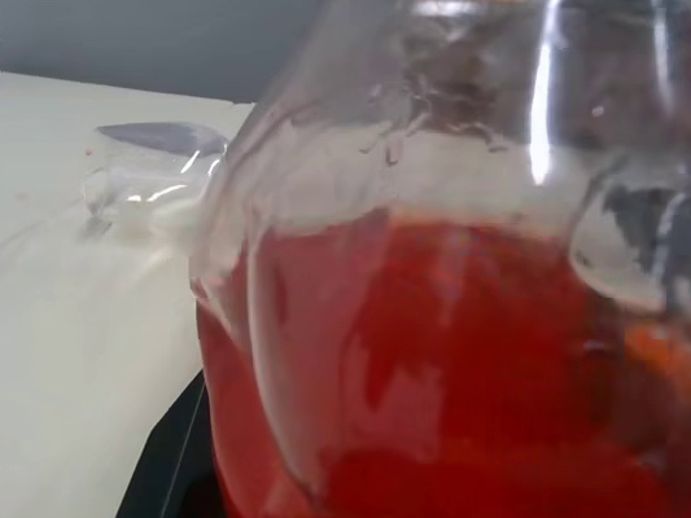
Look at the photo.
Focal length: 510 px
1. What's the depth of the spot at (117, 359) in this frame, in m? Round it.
~0.22 m
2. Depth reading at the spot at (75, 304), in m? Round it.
~0.25 m
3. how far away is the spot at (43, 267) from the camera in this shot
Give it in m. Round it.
~0.28 m
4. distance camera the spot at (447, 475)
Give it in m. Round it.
~0.08 m
